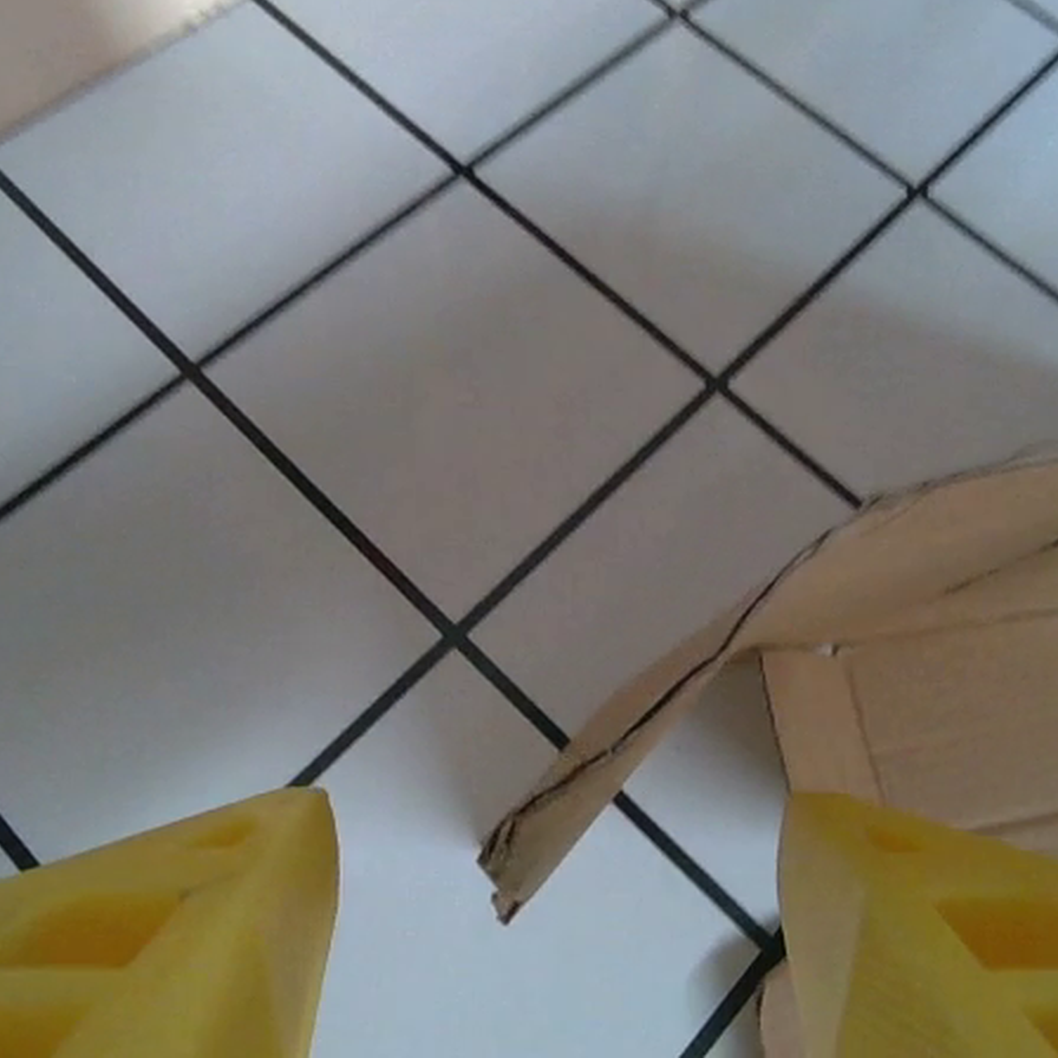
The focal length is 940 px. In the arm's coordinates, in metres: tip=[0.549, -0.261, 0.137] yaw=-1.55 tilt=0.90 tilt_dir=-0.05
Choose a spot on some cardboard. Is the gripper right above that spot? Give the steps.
Cardboard: at (1037, 643)
Where the gripper would land: (505, 888)
Offset right in the image ≈ 0.134 m
Offset up in the image ≈ 0.058 m
Image right, in the arm's axes = (cos(yaw), sin(yaw)) = (cos(-1.55), sin(-1.55)) = (0.021, -1.000)
Image up, in the arm's axes = (-sin(yaw), cos(yaw)) = (1.000, 0.021)
Move = offset right × image right + offset up × image up = 0.134 × (0.021, -1.000) + 0.058 × (1.000, 0.021) = (0.061, -0.133) m
New position = tip + move = (0.549, -0.261) + (0.061, -0.133) = (0.610, -0.394) m
Length of the move = √(0.061² + (-0.133)²) = 0.146 m
Lined up (within 0.02 m)? 0.146 ≥ 0.02, so no
